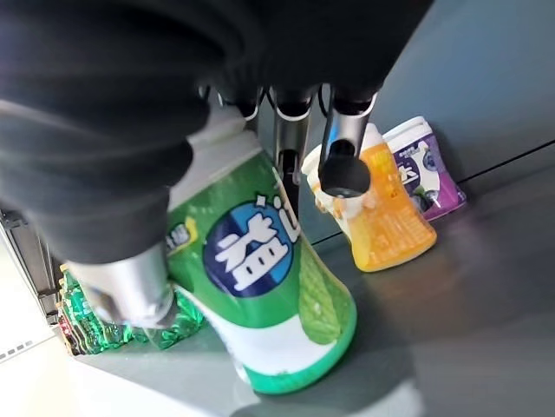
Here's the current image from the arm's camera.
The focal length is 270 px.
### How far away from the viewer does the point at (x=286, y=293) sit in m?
0.101

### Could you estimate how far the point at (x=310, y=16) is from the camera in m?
0.058

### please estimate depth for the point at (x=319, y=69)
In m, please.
0.074

